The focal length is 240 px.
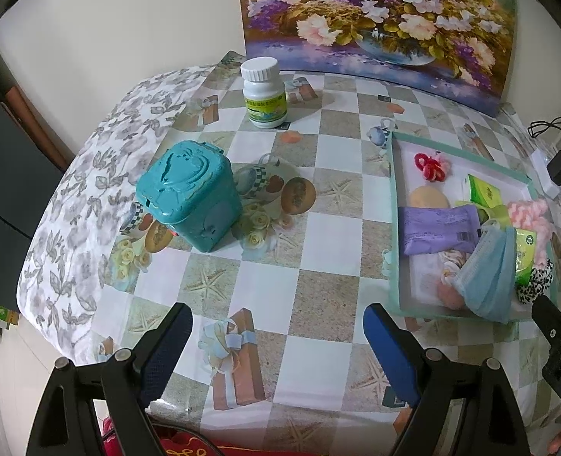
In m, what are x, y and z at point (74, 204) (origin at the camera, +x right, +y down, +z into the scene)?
(-0.391, -0.052, 0.326)

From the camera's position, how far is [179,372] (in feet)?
0.63

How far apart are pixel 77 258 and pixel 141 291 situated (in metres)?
0.16

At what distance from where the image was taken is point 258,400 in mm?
176

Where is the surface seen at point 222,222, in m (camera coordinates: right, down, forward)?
(-0.061, -0.006, 0.241)

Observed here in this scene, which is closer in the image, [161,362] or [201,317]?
[161,362]

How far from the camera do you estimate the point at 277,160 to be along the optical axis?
12.15 inches

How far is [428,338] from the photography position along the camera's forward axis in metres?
0.19

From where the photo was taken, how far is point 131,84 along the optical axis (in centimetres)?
57.9

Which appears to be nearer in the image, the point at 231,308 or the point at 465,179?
the point at 231,308

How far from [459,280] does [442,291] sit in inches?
1.37

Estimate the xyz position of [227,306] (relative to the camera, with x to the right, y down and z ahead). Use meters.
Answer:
(-0.053, 0.079, 0.226)

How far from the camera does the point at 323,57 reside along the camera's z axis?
0.39 m

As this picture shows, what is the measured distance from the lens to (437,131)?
317 millimetres

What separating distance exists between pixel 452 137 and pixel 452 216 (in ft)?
0.69

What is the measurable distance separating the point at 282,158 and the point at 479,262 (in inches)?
10.39

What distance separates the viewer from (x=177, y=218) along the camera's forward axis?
18.1 centimetres

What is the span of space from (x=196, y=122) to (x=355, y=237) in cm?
32.2

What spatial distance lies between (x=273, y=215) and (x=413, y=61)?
1.447 ft

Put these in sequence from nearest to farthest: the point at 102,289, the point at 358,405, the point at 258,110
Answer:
the point at 358,405 < the point at 102,289 < the point at 258,110

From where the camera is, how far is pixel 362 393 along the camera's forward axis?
0.556 feet

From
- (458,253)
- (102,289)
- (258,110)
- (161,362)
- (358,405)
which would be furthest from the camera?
(258,110)

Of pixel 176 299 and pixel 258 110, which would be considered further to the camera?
pixel 258 110
